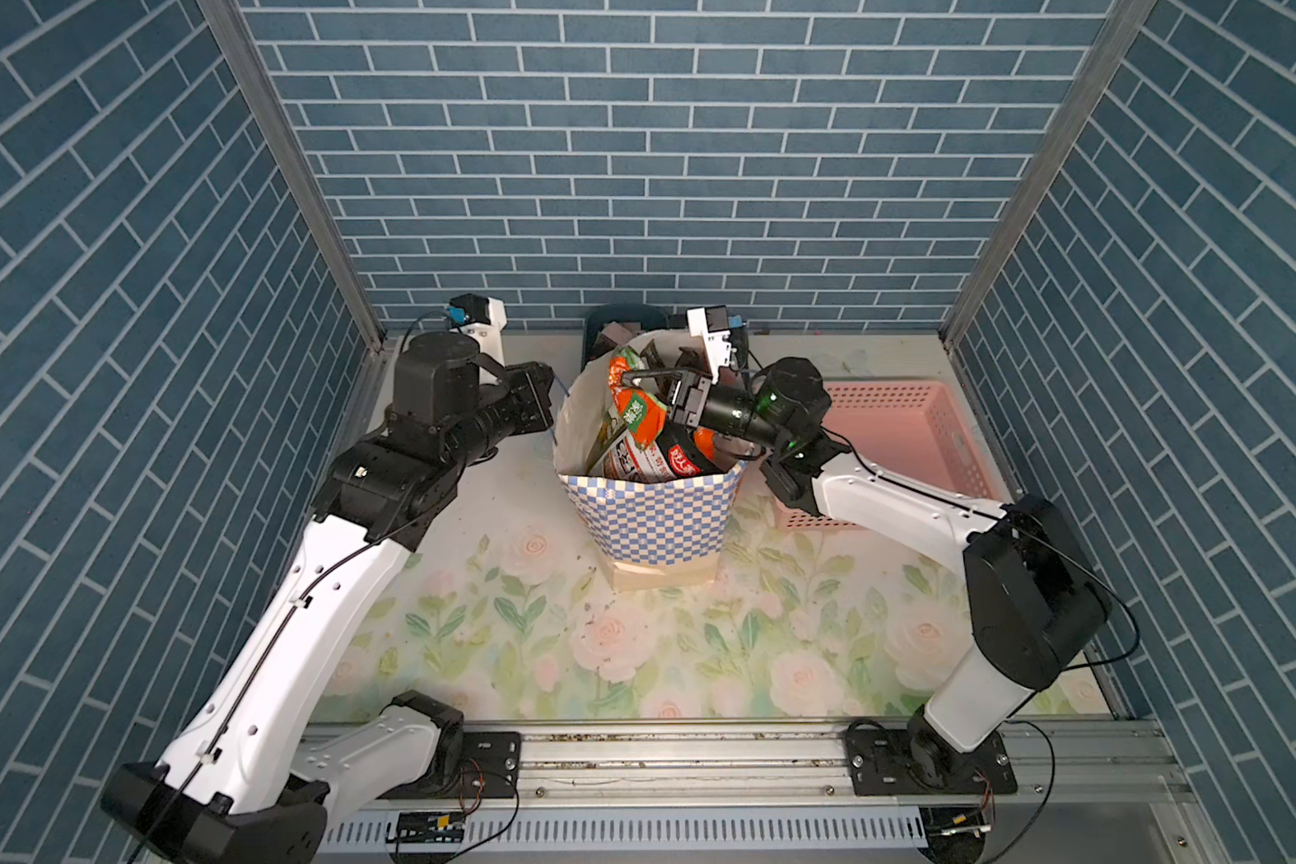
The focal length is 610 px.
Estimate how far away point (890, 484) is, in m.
0.583
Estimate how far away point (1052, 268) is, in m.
0.991
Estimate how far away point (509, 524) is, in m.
0.967
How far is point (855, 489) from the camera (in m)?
0.600
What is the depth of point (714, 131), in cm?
95.3
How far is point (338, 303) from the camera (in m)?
1.148
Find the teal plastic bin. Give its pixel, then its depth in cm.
(622, 312), 120.9 cm
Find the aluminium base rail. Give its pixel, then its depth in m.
(583, 770), 0.761 m
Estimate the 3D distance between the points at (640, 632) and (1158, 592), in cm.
67.6
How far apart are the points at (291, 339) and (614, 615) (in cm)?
68.1
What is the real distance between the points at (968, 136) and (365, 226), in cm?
102.2
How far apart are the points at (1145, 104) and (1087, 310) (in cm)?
27.8
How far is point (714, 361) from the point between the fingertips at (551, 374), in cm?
18.8
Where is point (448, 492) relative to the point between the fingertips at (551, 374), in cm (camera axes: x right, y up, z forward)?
-5.5, -10.1, -19.9
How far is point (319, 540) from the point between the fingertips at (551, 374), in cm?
31.3
